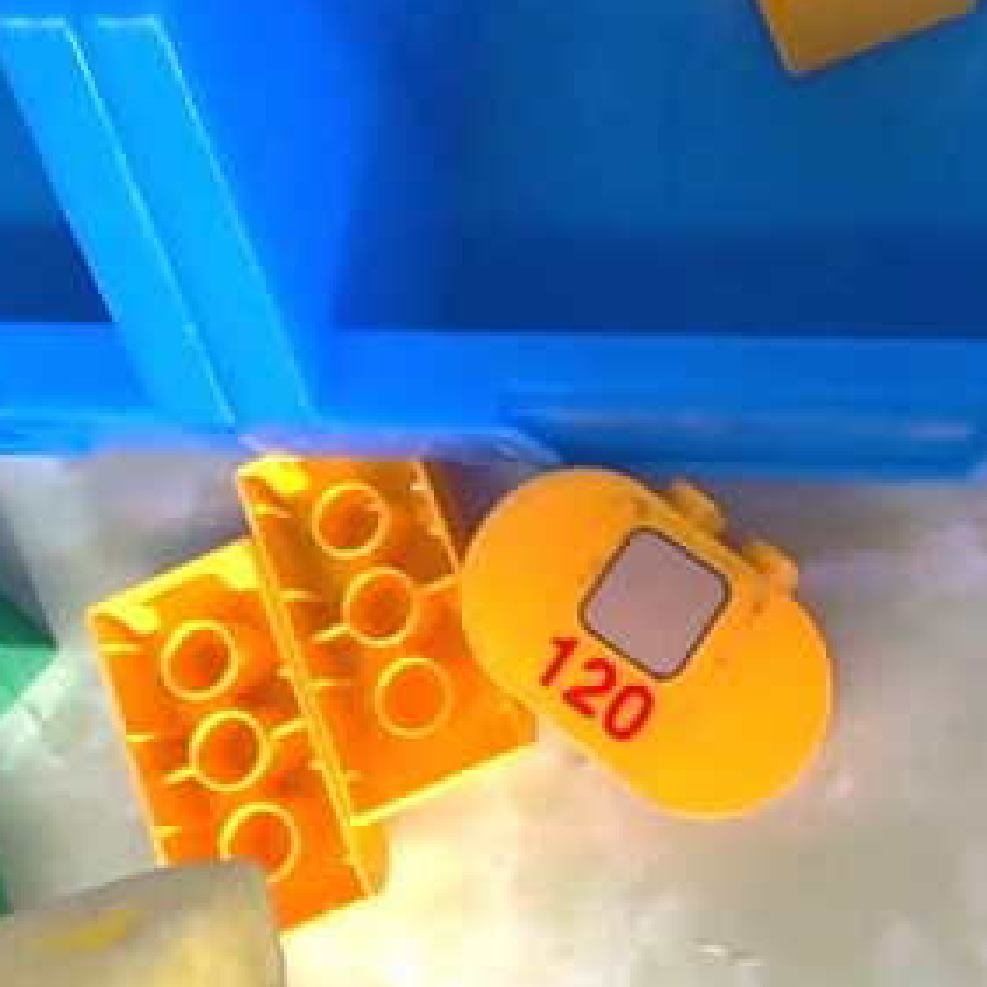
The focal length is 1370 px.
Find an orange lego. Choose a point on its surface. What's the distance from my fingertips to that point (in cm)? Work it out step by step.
Where the fingertips would meet: at (721, 914), depth ≈ 9.3 cm
Orange lego: at (190, 659), depth ≈ 23.3 cm
Ahead = object depth − fingertip depth = 23.3 − 9.3 = 14.0 cm
Right of the fingertips ≈ -8.8 cm
Down from the fingertips ≈ 1.1 cm
Distance = √(ahead² + right² + down²) = √(14.0² + (-8.8)² + 1.1²) = 16.6 cm
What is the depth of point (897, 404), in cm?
19.4
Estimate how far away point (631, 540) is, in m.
0.217
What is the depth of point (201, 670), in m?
0.233
